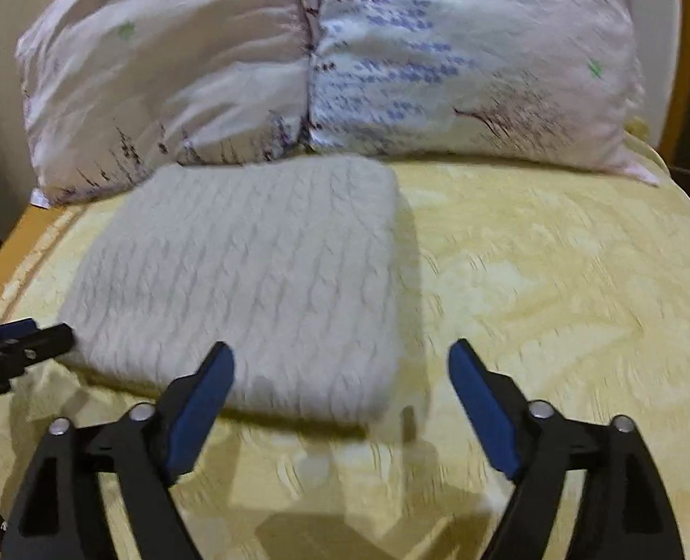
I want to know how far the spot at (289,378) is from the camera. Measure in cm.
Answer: Approximately 14 cm.
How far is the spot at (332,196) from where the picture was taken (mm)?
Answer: Approximately 209 mm.
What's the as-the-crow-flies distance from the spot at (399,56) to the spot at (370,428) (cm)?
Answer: Approximately 30 cm.
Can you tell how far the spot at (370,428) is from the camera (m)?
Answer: Approximately 0.15 m.
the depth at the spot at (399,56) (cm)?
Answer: Approximately 24 cm.
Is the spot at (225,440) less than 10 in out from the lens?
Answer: Yes.
